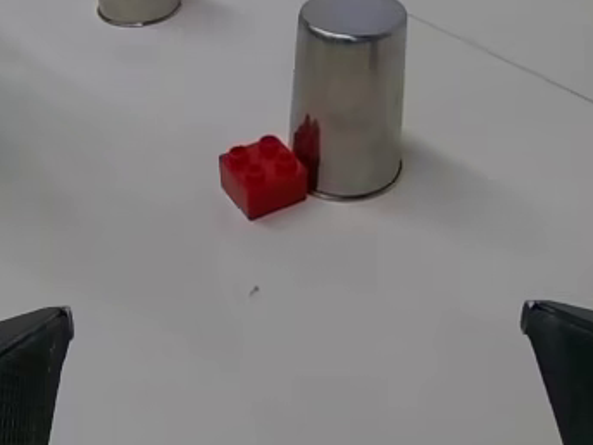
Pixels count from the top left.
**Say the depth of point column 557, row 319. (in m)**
Approximately 0.098 metres.

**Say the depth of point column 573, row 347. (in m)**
Approximately 0.093 metres.

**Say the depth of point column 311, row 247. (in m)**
Approximately 0.291 metres.

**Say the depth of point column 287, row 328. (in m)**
Approximately 0.258 metres.

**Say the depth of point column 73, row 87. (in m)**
Approximately 0.388 metres.

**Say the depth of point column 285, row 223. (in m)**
Approximately 0.301 metres.

